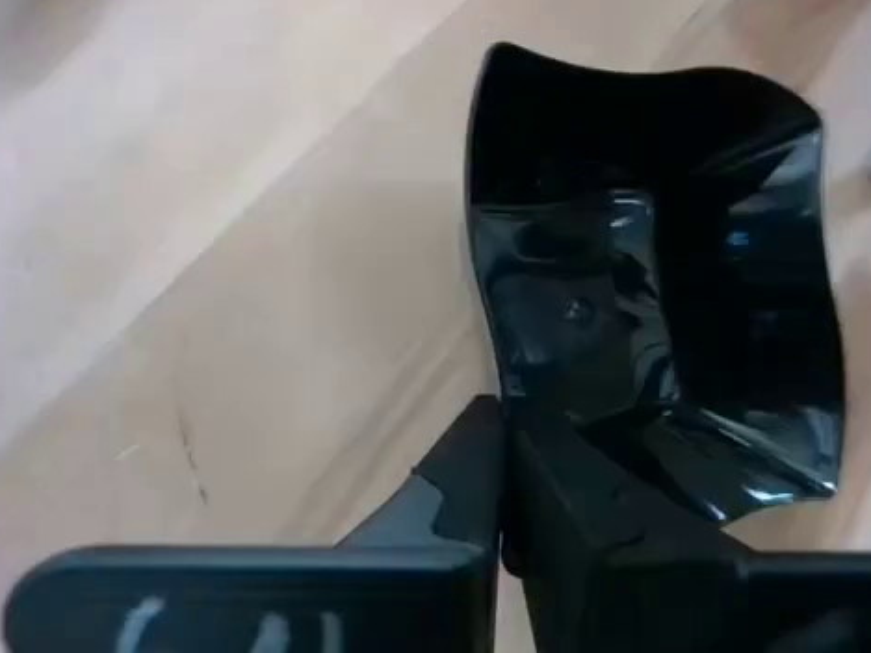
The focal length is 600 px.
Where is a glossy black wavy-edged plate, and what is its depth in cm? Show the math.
Position in the image: (647, 201)
Endpoints: (484, 295), (826, 264)
Size in the image = √((826 − 484)² + (295 − 264)²) = 343 px
Physical size ≈ 7.7 cm
Distance = focal length × physical size ÷ size in the image = 600 × 7.7 ÷ 343 = 13.5 cm
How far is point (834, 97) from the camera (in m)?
0.192
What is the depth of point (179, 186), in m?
0.120
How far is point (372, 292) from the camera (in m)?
0.131
